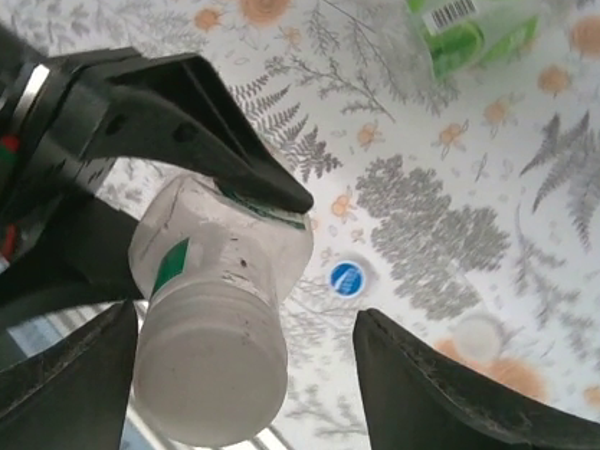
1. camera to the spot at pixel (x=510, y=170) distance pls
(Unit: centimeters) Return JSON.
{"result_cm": 42.2}
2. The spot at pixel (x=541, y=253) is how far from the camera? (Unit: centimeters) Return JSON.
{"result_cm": 40.9}
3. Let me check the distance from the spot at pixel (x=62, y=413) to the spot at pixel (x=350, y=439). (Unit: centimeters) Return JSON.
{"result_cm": 36.9}
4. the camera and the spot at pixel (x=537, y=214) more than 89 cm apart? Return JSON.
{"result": false}
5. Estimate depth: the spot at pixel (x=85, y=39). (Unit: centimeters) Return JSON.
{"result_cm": 53.8}
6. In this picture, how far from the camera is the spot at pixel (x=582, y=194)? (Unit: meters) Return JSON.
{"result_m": 0.408}
